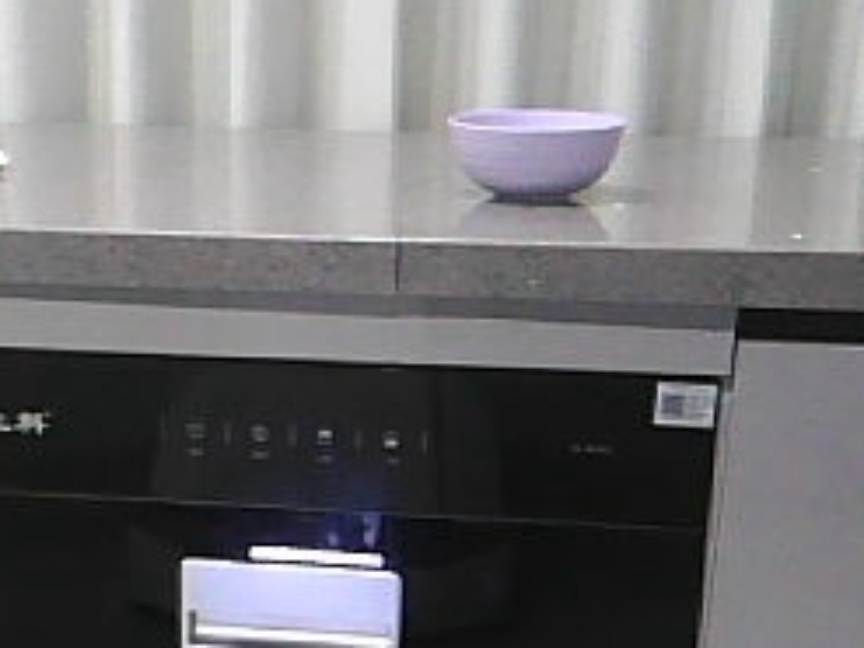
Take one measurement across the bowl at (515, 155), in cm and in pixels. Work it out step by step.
True size ≈ 11.2 cm
Endpoints: (459, 155), (613, 155)
Size in pixels = 613 − 459 = 154 px
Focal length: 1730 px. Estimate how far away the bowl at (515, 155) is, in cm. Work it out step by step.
Depth = focal length × true size ÷ size in pixels = 1730 × 11.2 ÷ 154 = 125.8 cm
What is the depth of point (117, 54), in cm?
179.2
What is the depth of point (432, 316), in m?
1.179
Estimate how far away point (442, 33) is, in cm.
175.0
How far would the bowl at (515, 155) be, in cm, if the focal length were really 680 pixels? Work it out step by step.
Depth = focal length × true size ÷ size in pixels = 680 × 11.2 ÷ 154 = 49.5 cm
